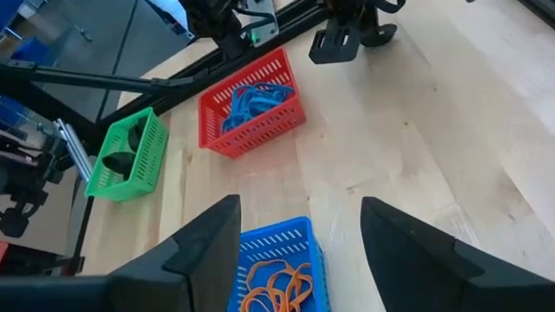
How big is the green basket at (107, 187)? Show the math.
Physical size ≈ 16.6 cm
Opposite edges: (116, 200), (149, 108)
Apparent size = √((149 - 116)² + (200 - 108)²) = 98 px
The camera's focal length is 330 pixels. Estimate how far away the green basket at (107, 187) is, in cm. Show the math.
Distance = focal length · physical size / apparent size = 330 · 16.6 / 98 = 55.9 cm
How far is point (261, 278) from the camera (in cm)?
35.2
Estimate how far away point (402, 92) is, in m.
0.39
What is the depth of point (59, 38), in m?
4.45
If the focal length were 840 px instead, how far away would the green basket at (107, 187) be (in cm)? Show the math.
Distance = focal length · physical size / apparent size = 840 · 16.6 / 98 = 142.3 cm
